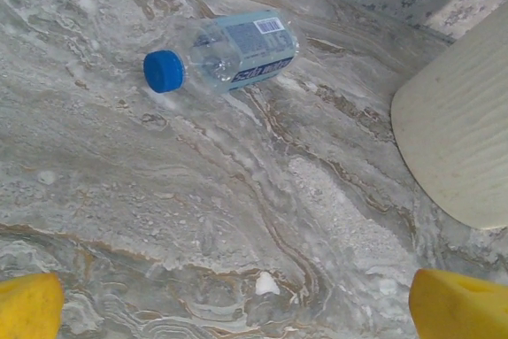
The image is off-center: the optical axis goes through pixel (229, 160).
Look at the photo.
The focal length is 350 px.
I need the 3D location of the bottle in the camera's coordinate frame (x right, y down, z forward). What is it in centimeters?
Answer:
(-0.5, -8.6, 28.3)
